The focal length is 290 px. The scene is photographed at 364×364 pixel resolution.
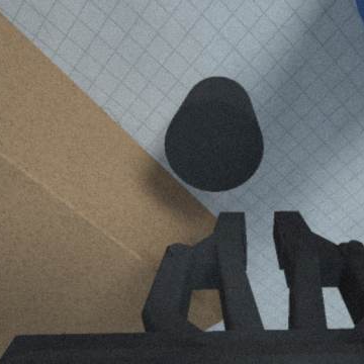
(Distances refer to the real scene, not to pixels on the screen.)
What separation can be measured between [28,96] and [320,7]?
130 mm

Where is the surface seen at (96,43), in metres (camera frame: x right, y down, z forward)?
(-0.039, -0.066, 0.147)

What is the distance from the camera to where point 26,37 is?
15.0cm

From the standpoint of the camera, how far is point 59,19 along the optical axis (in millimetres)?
145

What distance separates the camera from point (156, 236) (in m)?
0.128

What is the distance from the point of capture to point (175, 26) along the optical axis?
0.138 meters

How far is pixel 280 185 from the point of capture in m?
0.168

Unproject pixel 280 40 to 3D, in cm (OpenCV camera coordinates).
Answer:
(4.7, -6.8, 13.2)

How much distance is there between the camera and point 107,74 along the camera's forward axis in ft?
0.503

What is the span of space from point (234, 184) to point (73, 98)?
8.9 centimetres

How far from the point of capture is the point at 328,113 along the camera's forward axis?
144 mm

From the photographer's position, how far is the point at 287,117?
0.148 m

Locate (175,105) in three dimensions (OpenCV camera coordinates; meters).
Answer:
(-0.002, -0.040, 0.155)

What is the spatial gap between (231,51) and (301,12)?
36 millimetres

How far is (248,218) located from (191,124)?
9.9 centimetres

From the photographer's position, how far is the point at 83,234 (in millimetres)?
110
